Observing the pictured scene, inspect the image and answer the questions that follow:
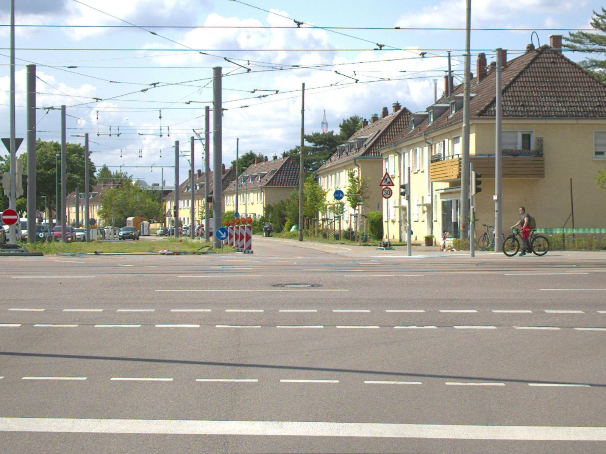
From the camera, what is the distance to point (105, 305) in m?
17.7

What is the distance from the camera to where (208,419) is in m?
9.21

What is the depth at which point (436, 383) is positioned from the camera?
36.2 ft

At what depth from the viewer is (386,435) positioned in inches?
342

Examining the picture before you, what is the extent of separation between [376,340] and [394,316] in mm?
2454

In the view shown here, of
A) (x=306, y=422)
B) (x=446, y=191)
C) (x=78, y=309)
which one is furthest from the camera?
(x=446, y=191)

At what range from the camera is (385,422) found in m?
9.27

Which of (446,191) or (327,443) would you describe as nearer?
(327,443)

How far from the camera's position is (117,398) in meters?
10.0

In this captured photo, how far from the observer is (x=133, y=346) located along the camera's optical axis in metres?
13.4

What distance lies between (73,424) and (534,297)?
11406 millimetres

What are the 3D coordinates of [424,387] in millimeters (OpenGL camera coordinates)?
(1021, -1344, -10923)

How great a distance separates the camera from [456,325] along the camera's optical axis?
1565cm

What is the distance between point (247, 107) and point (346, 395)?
4178cm

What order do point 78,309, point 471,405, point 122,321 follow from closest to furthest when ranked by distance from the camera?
1. point 471,405
2. point 122,321
3. point 78,309

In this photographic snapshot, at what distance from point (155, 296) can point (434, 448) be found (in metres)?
11.2

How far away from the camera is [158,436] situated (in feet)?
27.9

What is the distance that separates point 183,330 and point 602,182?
51.0 m

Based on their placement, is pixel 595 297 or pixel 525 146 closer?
pixel 595 297

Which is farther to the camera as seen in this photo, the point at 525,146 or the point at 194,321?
the point at 525,146

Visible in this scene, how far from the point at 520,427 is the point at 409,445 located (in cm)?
114

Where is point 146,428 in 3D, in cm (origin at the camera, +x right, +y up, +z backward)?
(-105, -135, -876)

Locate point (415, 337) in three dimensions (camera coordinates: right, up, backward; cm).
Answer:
(125, -122, -1444)
